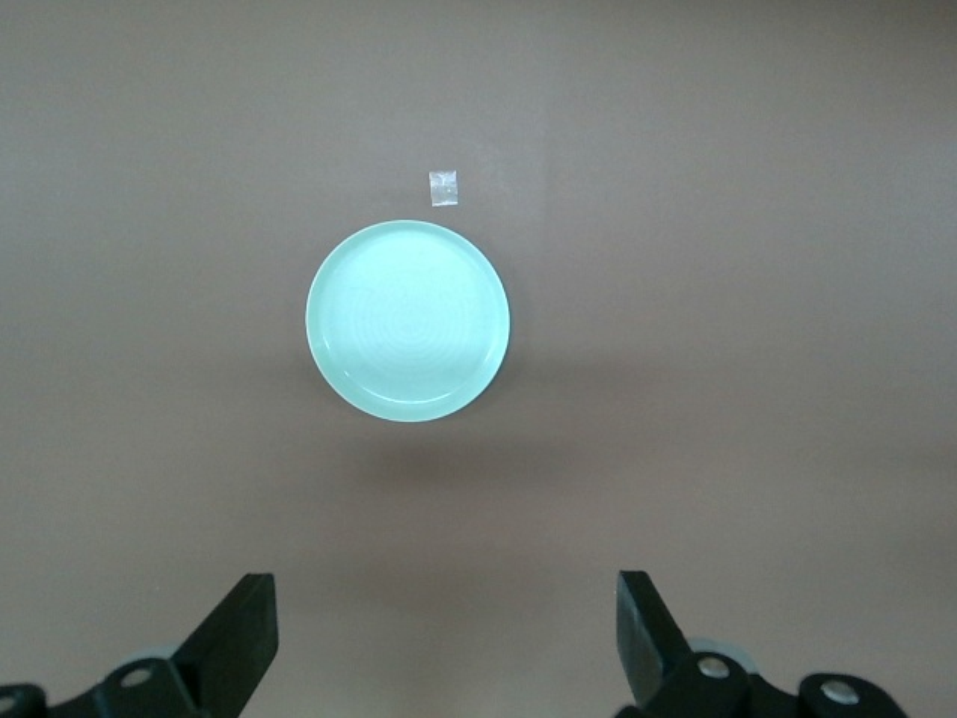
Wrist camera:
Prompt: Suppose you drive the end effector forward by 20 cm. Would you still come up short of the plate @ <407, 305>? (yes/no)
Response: Yes.

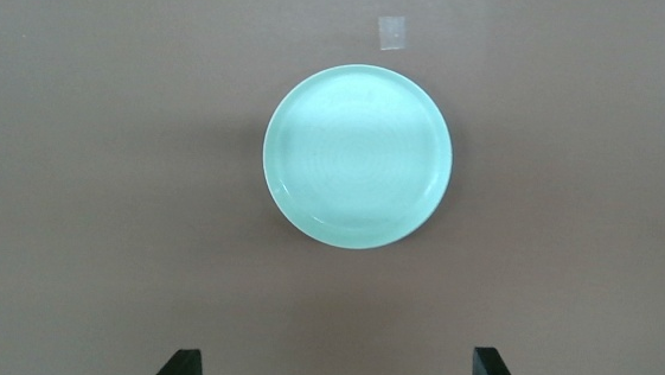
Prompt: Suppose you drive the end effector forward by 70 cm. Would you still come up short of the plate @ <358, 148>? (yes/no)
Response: No.

